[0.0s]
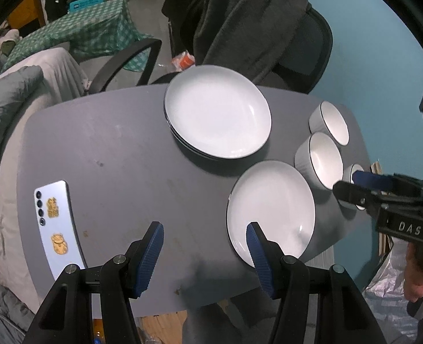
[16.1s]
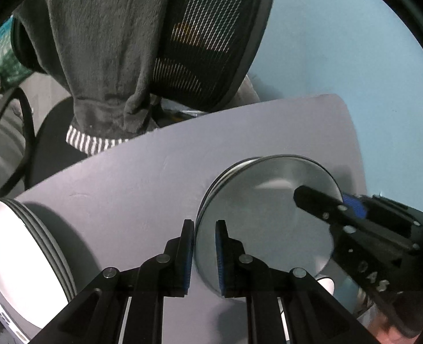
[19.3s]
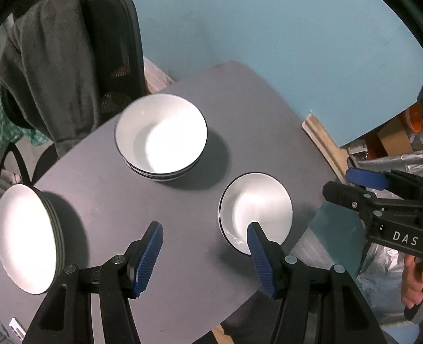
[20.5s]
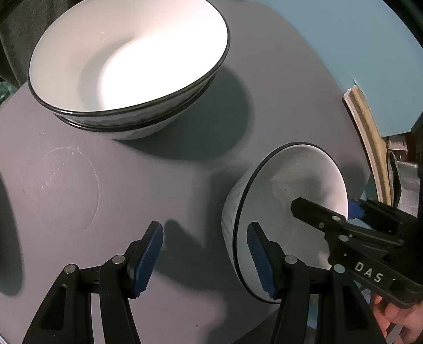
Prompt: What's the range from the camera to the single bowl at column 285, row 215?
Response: Approximately 144mm.

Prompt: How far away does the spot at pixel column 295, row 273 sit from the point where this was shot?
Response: The spot at pixel column 295, row 273 sits about 61mm away.

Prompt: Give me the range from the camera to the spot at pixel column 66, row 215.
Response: Looks like 99mm.

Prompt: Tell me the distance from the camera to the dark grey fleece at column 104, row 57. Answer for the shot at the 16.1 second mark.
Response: I'd estimate 191mm.

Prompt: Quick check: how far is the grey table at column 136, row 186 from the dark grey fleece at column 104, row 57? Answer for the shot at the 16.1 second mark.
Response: It's about 215mm.

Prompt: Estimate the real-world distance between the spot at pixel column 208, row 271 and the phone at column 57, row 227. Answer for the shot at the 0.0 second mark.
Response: Close to 231mm.

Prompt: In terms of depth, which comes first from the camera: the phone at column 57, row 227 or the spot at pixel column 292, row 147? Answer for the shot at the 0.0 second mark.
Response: That would be the phone at column 57, row 227.

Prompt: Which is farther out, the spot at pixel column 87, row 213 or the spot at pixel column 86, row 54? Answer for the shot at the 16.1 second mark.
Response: Looks like the spot at pixel column 86, row 54.

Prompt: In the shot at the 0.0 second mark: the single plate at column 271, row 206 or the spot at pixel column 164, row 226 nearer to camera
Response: the spot at pixel column 164, row 226

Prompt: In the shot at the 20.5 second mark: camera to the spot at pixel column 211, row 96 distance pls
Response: The depth is 144mm.

